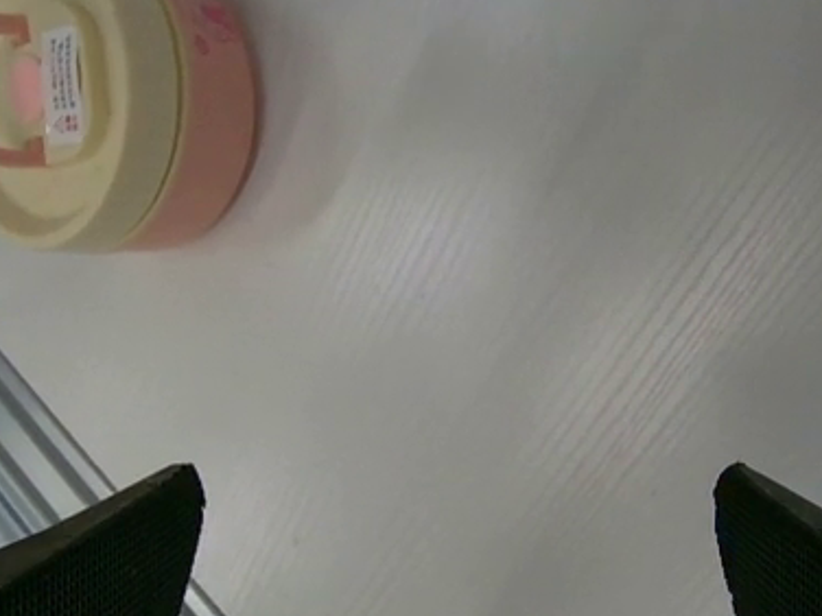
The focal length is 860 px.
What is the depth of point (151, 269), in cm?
38.1
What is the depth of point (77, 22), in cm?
29.3
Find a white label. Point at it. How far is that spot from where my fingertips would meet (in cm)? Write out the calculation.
Where the fingertips would meet: pixel (452, 484), depth ≈ 14.9 cm
White label: pixel (64, 103), depth ≈ 30.0 cm
Ahead = object depth - fingertip depth = 30.0 - 14.9 = 15.1 cm
Right of the fingertips ≈ -14.1 cm
Down from the fingertips ≈ -11.3 cm
Distance = √(ahead² + right² + down²) = √(15.1² + (-14.1)² + (-11.3)²) = 23.5 cm
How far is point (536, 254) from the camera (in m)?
0.285
